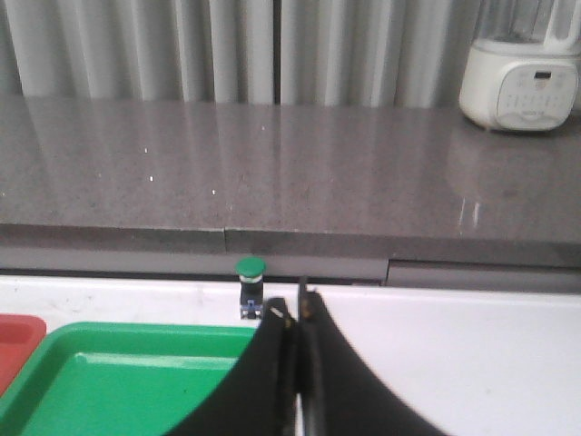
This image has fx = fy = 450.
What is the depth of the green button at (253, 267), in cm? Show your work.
Actual size ≈ 3.6 cm
Edges: (236, 267), (265, 267)
Size in the image = 265 - 236 = 29 px
Distance = focal length * actual size / size in the image = 450 * 3.6 / 29 = 55.9 cm
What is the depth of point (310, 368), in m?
0.08
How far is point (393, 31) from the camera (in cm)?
109.0
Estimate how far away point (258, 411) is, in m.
0.07
